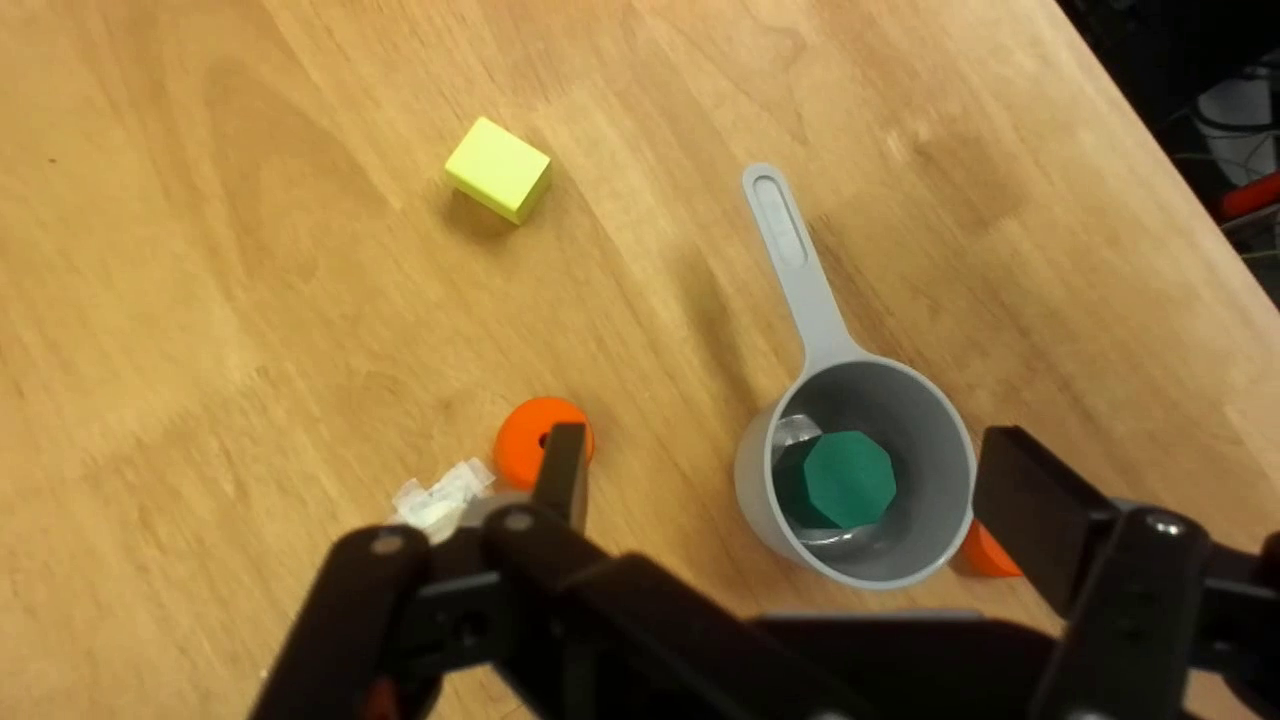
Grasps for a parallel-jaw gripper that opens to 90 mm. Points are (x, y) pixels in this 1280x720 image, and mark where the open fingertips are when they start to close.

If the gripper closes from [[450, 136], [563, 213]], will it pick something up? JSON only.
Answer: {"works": true}

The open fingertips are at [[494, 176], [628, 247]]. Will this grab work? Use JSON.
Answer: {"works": false, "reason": "finger_hits_object"}

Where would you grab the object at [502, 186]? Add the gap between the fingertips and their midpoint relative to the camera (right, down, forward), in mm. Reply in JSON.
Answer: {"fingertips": [[441, 151], [554, 221]], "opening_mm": 57, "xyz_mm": [-63, -77, 320]}

